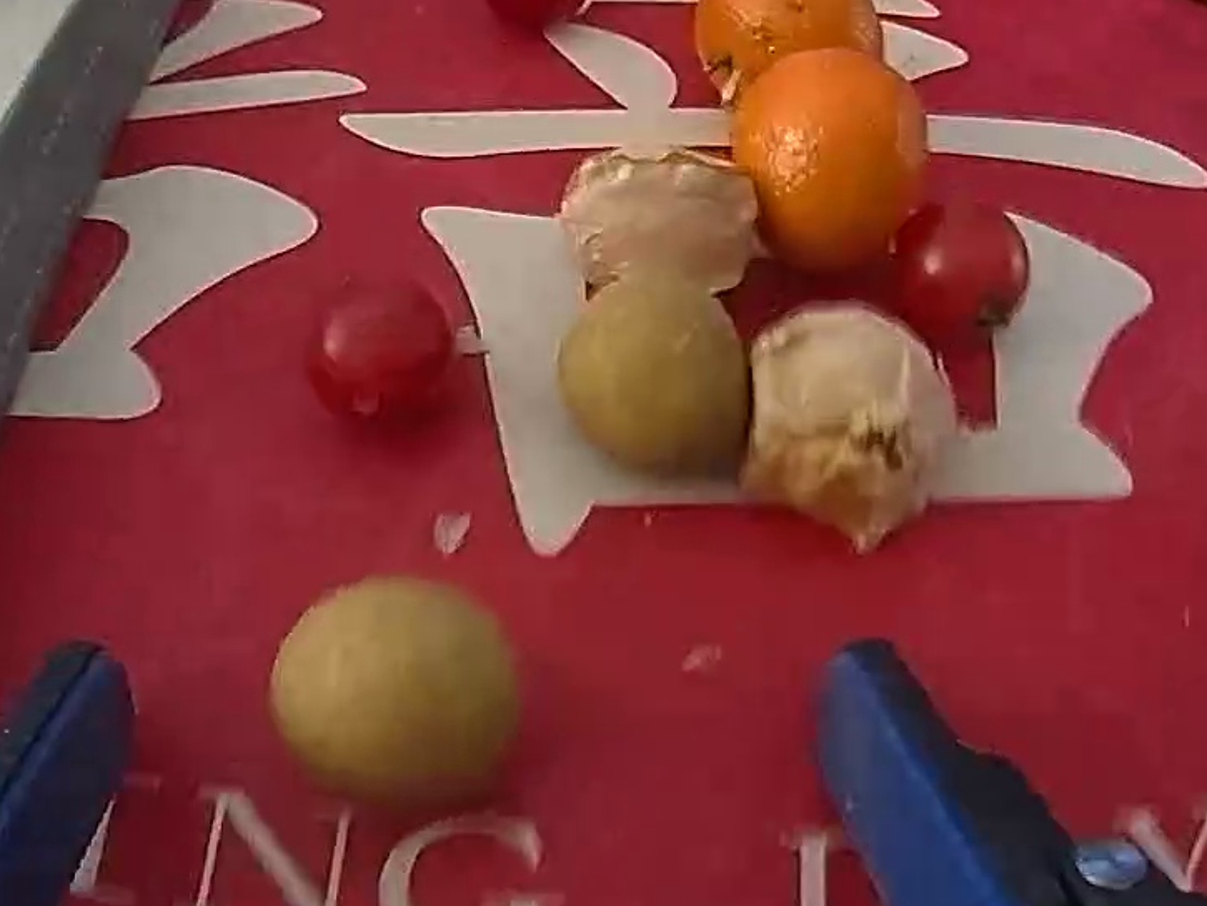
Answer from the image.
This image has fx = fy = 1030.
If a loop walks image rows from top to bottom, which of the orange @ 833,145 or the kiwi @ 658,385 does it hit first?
The orange
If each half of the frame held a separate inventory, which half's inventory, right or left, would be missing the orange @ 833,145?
Left
